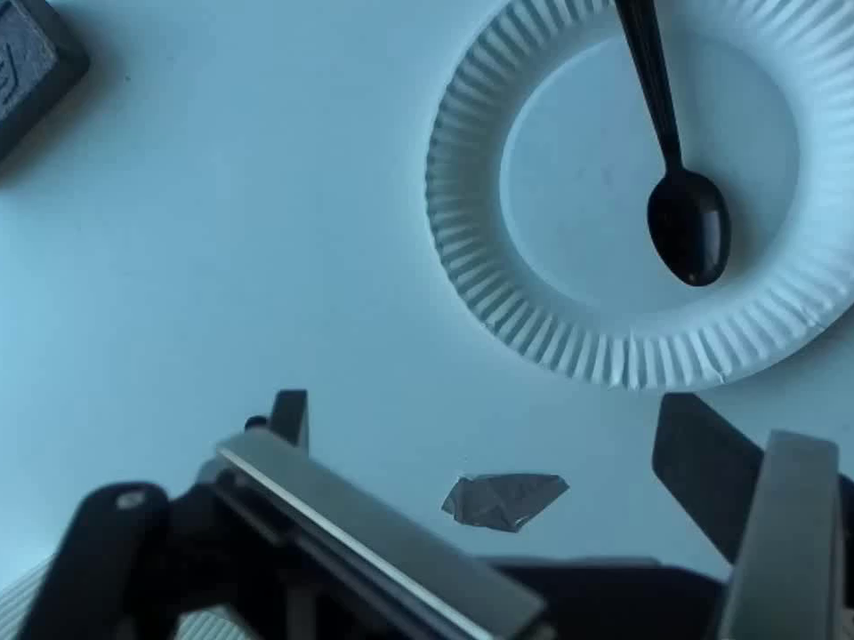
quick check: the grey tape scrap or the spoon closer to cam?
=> the spoon
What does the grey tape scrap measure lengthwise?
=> 6.5 centimetres
